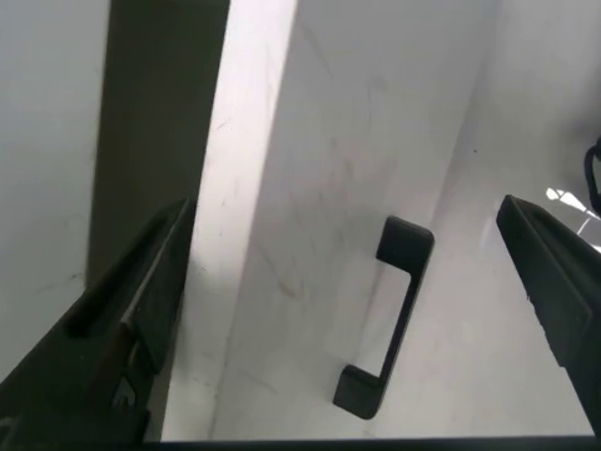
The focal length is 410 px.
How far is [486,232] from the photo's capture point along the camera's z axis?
0.51m

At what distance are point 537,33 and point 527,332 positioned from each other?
36.6 cm

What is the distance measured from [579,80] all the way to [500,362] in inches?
13.96

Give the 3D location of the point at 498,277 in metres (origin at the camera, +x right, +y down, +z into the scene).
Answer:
(0.255, 0.066, 0.509)

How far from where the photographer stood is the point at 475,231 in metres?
0.52

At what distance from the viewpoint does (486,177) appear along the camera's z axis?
508mm

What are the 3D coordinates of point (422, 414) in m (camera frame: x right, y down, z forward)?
(0.173, 0.266, 0.564)

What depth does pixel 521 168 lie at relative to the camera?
489 millimetres

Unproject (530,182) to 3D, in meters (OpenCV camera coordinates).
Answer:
(0.282, -0.053, 0.486)

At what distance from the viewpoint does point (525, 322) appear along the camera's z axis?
0.50m

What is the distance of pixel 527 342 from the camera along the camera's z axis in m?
0.49

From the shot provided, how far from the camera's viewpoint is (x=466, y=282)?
0.53m

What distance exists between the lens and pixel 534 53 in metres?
0.48

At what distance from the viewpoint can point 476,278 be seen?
1.728 ft
